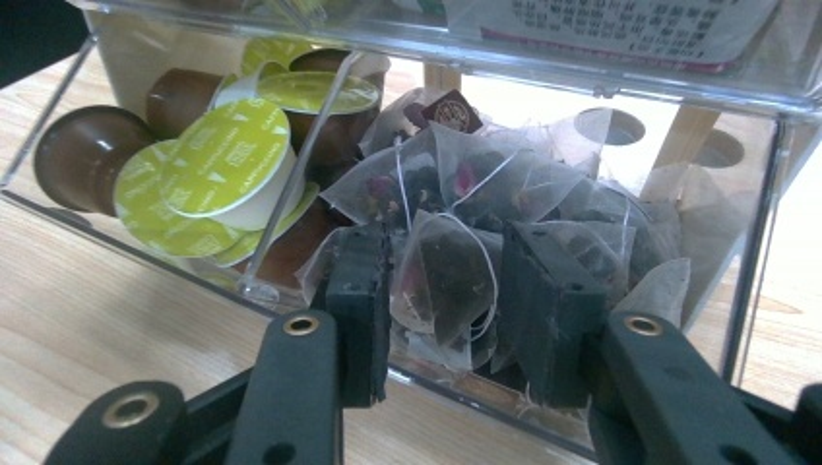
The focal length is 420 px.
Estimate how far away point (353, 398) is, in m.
0.078
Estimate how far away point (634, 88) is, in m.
0.101
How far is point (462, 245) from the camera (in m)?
0.119
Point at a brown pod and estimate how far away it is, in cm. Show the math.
Location: (92, 140)
Endpoints: (63, 203), (114, 108)
Size in the image = √((114 - 63)² + (203 - 108)²) = 108 px
True size ≈ 4.8 cm
Depth = focal length × true size / size in the image = 420 × 4.8 / 108 = 18.7 cm
